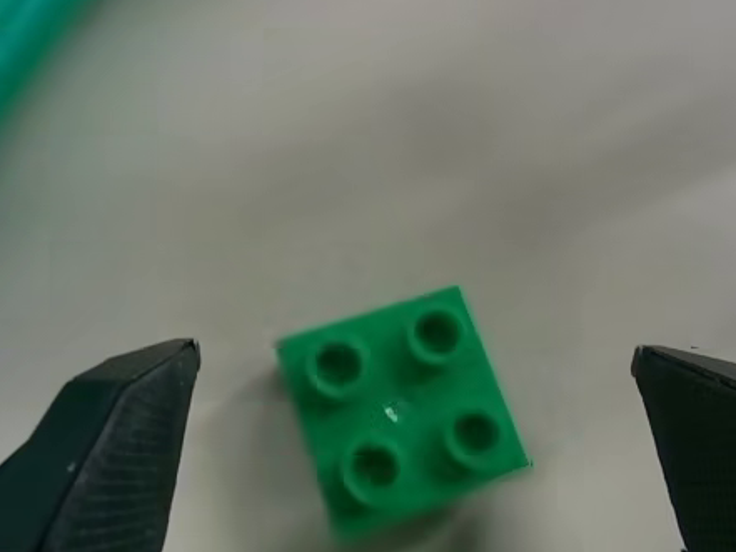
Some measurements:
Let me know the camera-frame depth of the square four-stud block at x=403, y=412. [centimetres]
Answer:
10.2 centimeters.
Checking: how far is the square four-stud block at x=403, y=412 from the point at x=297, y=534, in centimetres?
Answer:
2.6 centimeters.
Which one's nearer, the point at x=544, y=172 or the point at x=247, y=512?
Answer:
The point at x=247, y=512.
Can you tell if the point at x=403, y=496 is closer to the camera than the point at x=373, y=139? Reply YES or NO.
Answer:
YES.
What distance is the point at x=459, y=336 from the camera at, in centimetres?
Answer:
10.6 centimeters.
